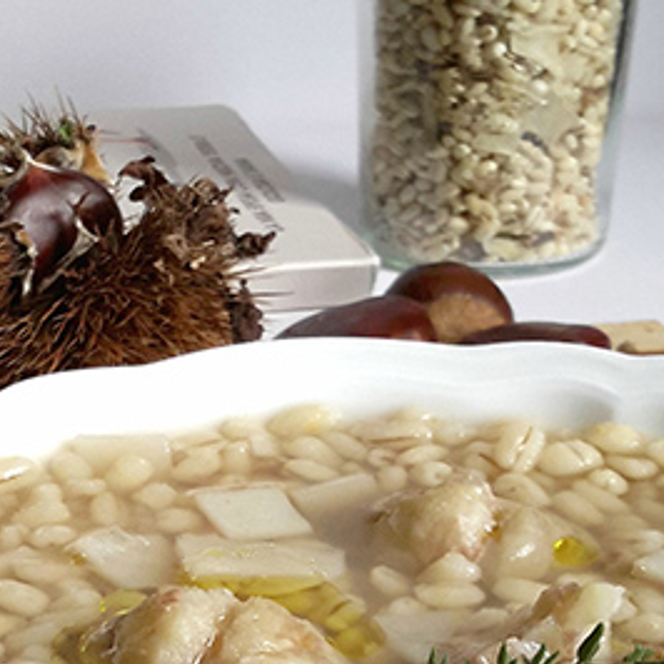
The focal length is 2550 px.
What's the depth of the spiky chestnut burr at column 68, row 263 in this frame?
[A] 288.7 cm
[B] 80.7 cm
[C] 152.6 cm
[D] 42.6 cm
D
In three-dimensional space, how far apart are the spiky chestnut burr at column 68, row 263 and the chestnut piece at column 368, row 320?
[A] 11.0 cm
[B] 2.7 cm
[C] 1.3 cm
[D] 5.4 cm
D
